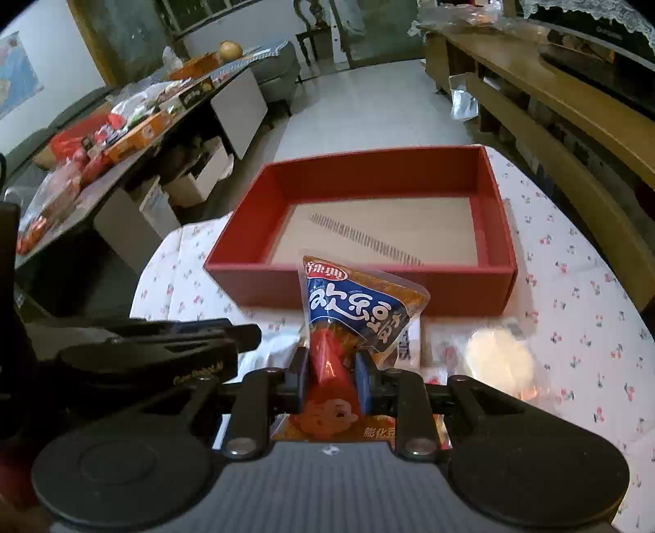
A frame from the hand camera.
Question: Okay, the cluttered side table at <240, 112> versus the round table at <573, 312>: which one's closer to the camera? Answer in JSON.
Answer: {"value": "round table"}

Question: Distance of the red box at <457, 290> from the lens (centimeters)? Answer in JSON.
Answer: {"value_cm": 23}

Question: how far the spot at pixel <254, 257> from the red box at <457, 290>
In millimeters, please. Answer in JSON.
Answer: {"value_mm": 238}

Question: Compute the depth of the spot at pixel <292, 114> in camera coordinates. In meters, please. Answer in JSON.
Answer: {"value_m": 1.55}

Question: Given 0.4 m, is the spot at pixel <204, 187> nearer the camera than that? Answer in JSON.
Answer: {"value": false}

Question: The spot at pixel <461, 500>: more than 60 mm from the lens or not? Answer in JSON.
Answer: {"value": false}

